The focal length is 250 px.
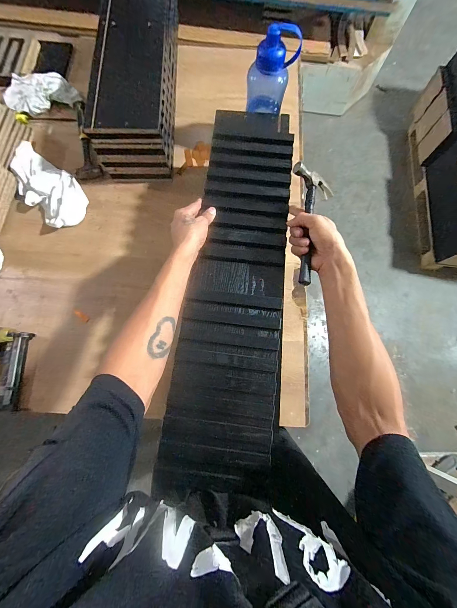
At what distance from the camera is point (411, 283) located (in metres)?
1.70

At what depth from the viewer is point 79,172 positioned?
2.393 feet

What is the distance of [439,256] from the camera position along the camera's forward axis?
64.60 inches

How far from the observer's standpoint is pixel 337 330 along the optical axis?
1.259 ft

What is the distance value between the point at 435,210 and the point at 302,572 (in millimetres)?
2128

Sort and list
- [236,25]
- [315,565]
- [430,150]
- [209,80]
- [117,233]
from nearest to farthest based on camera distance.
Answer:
[315,565] → [117,233] → [209,80] → [236,25] → [430,150]

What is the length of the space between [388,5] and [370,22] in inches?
10.90

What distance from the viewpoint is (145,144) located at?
65.0 centimetres

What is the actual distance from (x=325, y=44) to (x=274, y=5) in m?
0.40

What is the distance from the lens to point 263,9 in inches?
56.97

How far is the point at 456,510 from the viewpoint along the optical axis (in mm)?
1195

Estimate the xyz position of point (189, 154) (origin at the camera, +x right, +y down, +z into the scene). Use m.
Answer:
(-0.120, -0.467, 0.780)

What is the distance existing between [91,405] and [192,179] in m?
0.69

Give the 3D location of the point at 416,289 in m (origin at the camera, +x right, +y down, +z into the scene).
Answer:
(1.273, -0.096, 1.694)

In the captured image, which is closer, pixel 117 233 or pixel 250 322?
pixel 250 322

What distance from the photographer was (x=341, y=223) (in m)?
1.72

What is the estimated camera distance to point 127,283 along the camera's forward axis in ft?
2.20

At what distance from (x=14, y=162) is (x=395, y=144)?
2545 mm

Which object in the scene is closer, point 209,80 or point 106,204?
point 106,204

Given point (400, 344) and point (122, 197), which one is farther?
point (400, 344)

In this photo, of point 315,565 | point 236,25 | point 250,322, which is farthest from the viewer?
point 236,25

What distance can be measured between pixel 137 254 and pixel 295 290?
440mm

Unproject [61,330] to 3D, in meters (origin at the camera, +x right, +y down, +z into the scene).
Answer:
(-0.425, 0.068, 0.638)
